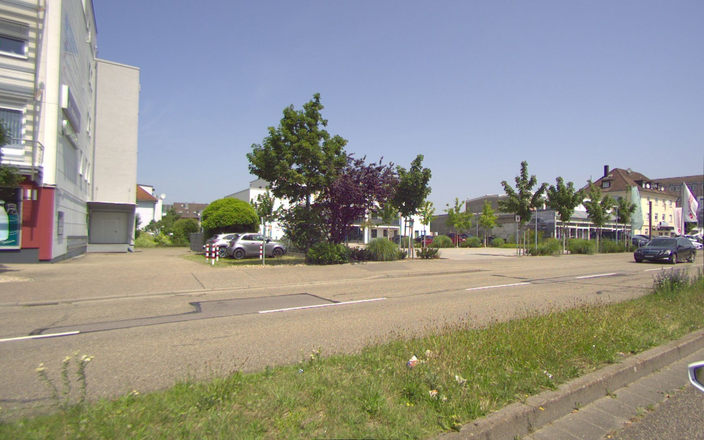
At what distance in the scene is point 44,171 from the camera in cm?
1500

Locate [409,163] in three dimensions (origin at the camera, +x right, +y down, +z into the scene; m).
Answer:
(2.79, -2.91, 18.47)

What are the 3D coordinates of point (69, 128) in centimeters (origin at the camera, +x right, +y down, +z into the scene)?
(-1532, -487, 1941)

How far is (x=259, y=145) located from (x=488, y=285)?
10.5 meters

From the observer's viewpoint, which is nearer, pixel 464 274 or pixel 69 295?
pixel 69 295

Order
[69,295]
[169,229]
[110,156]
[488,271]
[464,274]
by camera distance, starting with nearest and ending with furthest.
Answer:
[69,295]
[464,274]
[488,271]
[110,156]
[169,229]

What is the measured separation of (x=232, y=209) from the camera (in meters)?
27.4

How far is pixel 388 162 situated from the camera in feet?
49.2

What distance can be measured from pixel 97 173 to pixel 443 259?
1074 inches

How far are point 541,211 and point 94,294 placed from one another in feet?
150

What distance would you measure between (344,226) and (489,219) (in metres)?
31.4

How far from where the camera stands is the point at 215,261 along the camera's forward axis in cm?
1650

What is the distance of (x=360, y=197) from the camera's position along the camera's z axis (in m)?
16.2

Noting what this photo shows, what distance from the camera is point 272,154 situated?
14.8m

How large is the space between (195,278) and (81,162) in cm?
1929

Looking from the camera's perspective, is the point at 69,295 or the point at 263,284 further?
the point at 263,284

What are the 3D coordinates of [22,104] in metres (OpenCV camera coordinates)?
(-13.51, -4.61, 14.69)

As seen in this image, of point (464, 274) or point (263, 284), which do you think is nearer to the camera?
point (263, 284)

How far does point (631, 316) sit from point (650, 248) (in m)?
21.0

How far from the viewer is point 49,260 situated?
15.3 meters

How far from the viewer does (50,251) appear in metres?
15.2

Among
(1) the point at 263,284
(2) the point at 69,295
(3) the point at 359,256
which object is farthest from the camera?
(3) the point at 359,256

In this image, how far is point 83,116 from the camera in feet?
80.3
